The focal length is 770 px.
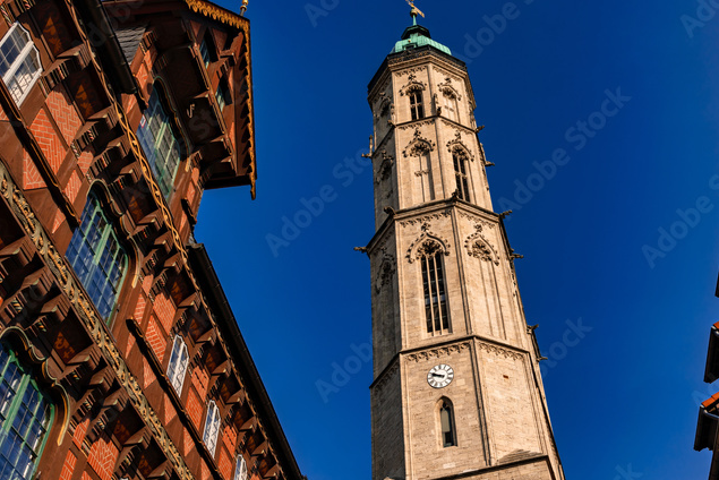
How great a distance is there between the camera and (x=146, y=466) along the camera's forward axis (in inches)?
601

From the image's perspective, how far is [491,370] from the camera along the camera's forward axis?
4026 cm

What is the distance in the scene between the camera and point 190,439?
17333mm

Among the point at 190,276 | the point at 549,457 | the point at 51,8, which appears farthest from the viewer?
the point at 549,457

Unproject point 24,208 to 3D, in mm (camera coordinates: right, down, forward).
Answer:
(-4877, -480, 11874)

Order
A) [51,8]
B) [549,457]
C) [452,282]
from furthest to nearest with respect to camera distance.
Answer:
[452,282]
[549,457]
[51,8]

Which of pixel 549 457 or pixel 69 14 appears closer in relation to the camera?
pixel 69 14

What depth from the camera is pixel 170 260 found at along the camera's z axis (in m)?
17.1

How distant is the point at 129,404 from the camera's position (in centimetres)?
1427

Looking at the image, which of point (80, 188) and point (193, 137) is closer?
point (80, 188)

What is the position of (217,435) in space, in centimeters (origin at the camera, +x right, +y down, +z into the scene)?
(-334, 465, 1932)

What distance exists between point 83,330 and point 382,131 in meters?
48.5

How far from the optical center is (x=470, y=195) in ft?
171

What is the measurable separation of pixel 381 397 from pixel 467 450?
698 centimetres

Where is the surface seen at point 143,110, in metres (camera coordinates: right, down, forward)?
(-4.57, -2.78, 16.84)

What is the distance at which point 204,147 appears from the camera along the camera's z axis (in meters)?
20.4

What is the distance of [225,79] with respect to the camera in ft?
70.5

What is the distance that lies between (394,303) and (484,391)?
8887 mm

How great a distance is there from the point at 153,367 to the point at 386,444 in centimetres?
2643

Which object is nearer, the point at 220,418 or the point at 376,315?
the point at 220,418

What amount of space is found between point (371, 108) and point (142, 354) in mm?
51043

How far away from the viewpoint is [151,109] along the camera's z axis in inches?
697

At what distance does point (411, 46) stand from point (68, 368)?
57787mm
